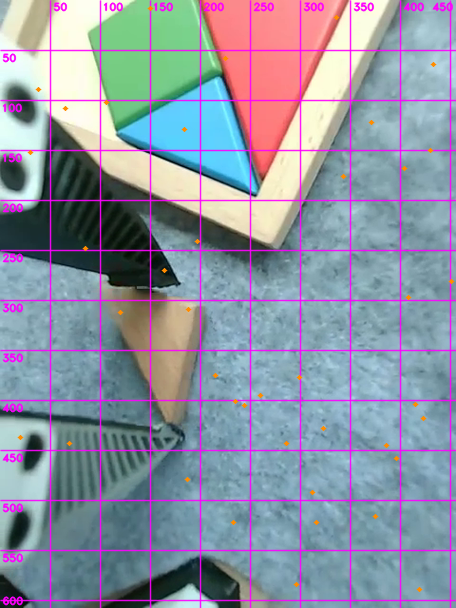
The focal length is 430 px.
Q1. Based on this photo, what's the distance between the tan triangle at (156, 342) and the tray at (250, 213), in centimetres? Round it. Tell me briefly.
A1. The distance is about 4 cm.

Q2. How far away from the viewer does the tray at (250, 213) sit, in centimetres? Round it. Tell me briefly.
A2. Looks like 11 cm.

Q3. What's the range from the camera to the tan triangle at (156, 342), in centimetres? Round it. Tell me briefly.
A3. The camera is 12 cm from the tan triangle at (156, 342).

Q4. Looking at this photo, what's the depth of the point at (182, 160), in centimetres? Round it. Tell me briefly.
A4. I'd say 12 cm.

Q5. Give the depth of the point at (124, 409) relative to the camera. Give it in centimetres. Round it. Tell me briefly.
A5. 13 cm.

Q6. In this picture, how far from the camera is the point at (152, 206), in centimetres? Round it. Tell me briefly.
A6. 13 cm.

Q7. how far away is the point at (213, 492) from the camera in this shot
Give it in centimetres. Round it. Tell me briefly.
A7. The camera is 12 cm from the point at (213, 492).

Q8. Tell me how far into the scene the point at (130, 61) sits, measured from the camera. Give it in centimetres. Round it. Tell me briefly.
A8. Its depth is about 12 cm.

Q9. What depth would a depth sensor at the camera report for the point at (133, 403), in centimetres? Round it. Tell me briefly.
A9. Estimated at 13 cm.

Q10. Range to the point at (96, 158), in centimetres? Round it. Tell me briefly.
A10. 13 cm, roughly.

